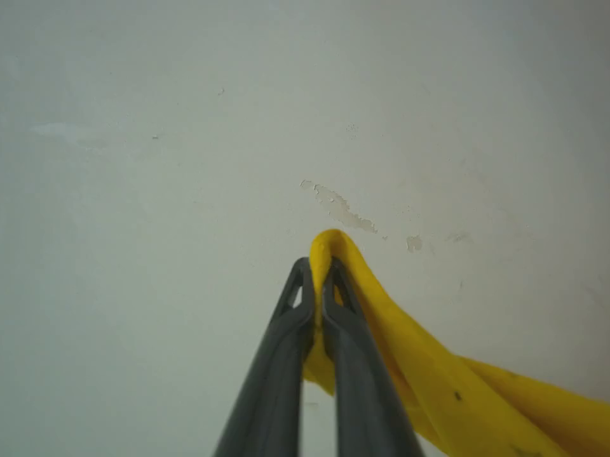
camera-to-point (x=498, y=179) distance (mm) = 308
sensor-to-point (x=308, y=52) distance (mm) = 304
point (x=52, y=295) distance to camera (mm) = 280
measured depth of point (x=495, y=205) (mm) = 304
